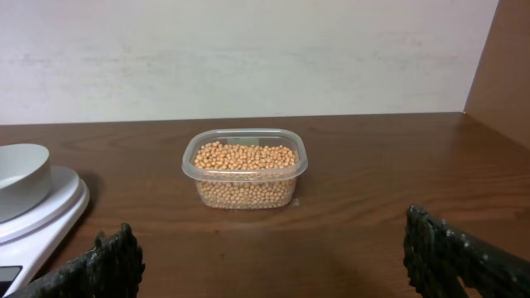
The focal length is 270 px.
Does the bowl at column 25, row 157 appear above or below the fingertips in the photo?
above

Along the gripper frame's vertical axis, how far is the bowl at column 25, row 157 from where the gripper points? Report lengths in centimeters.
9.0 down

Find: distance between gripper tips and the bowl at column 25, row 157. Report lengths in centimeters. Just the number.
41.4

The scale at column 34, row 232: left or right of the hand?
left

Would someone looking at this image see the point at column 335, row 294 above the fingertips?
no

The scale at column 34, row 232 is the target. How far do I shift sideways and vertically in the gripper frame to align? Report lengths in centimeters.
25.7 left / 13.9 down

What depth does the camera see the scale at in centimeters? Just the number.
29.9

